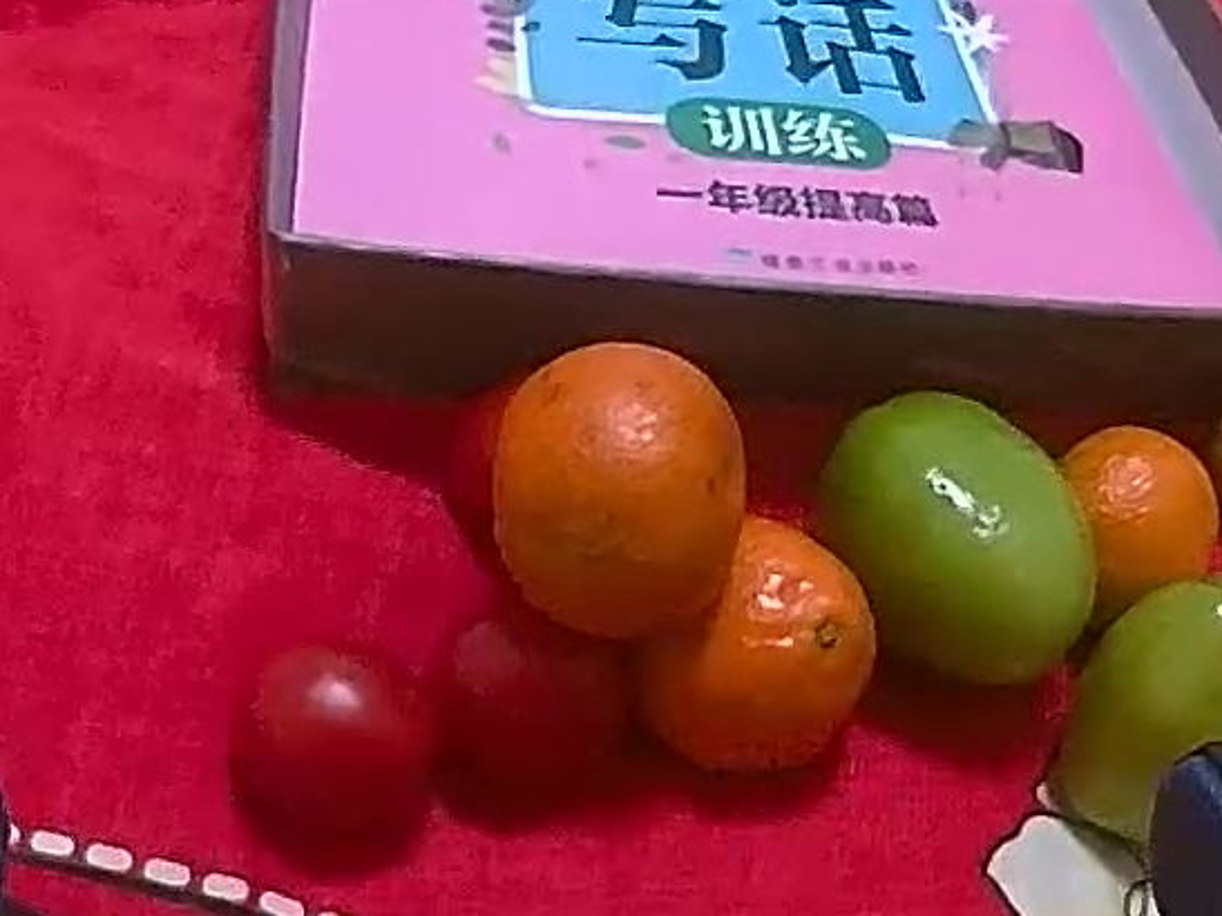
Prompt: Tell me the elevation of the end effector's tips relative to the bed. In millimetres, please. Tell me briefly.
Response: To bring its tips level with the bed, the hand must descend 79 mm.

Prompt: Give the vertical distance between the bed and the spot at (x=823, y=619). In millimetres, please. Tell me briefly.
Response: The spot at (x=823, y=619) is 23 mm above the bed.

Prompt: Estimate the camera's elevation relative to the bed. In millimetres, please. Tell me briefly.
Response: The lens's height over the bed is 204 mm.

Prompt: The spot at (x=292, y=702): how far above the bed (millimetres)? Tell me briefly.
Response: Relative to the bed, the height of the spot at (x=292, y=702) is 17 mm.

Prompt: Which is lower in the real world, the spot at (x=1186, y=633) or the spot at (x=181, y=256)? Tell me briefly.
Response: Of the spot at (x=1186, y=633) and the spot at (x=181, y=256), the spot at (x=181, y=256) is lower.

